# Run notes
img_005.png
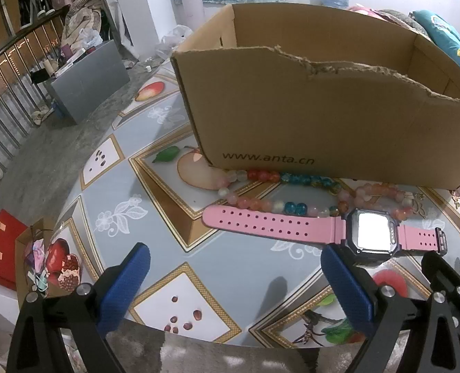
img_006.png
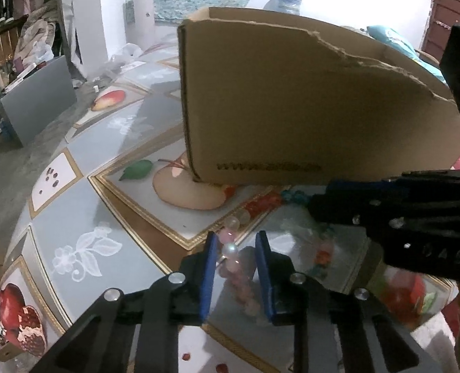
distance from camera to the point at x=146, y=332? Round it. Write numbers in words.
Two inches.
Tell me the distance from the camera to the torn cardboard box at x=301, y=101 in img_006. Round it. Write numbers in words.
Four inches.
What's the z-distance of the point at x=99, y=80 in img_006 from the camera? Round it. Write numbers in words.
Fifty-four inches.
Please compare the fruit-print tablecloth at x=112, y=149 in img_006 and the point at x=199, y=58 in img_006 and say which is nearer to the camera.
The point at x=199, y=58 in img_006.
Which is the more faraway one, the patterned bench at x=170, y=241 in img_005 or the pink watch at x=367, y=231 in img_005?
The patterned bench.
